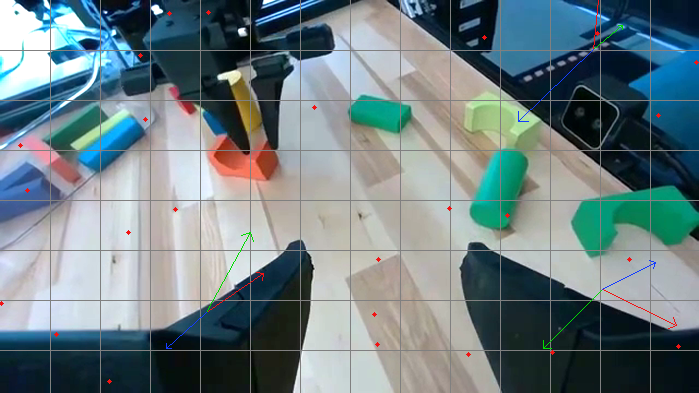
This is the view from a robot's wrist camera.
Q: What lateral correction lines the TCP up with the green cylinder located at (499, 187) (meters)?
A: 0.100 m to the right
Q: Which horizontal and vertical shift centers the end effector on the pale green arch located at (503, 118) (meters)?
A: 0.124 m to the right, 0.016 m up
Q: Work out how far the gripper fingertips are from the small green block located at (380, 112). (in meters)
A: 0.276 m
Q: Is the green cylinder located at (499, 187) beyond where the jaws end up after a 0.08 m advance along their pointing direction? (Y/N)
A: Y
